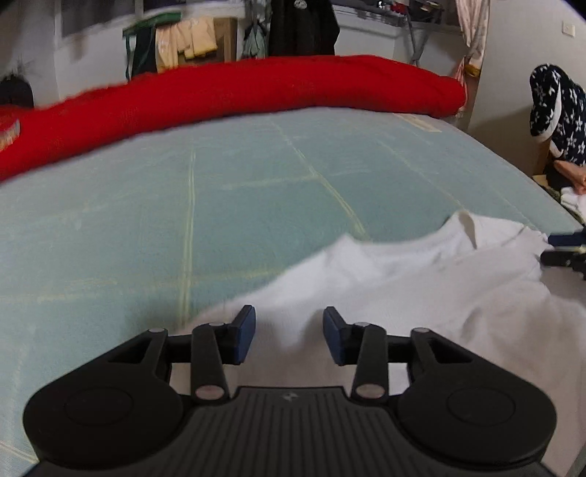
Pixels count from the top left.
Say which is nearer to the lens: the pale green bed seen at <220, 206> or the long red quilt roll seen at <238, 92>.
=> The pale green bed.
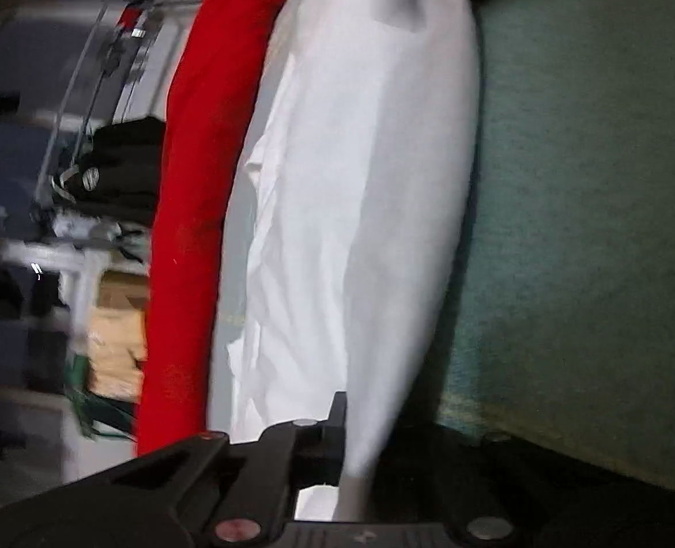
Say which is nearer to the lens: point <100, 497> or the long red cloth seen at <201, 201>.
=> Point <100, 497>.
